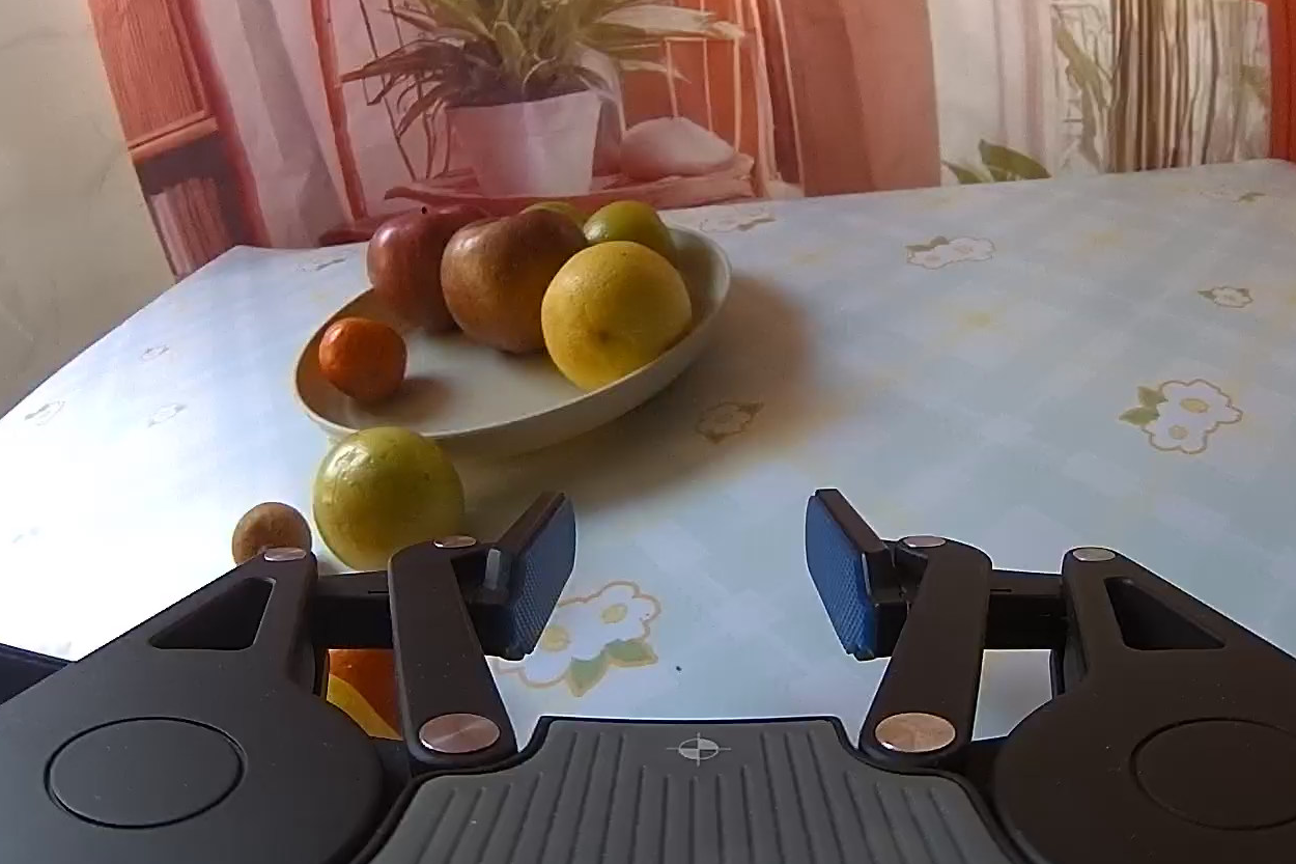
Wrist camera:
I want to know how far the fruit bowl is from the camera. Use cm. 31.4 cm
The yellow lemon seen at column 618, row 304: how wide? Use cm. 5.6 cm
